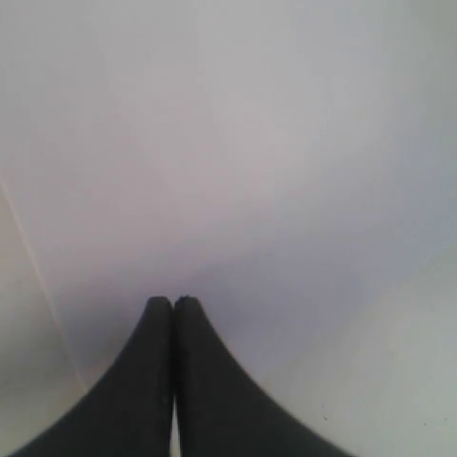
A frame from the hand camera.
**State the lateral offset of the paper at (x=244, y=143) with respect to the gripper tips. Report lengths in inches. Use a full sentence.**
Compared with the fingertips, the paper at (x=244, y=143) sits off to the side by 0.9 in right.

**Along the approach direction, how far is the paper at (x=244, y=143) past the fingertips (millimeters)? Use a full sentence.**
Ignoring sideways offset, the paper at (x=244, y=143) is ahead of the fingertips along the tool axis by 45 mm.

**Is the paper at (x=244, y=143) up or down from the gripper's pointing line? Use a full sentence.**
To aim directly at the paper at (x=244, y=143), the end effector must shift, in its own frame, up.

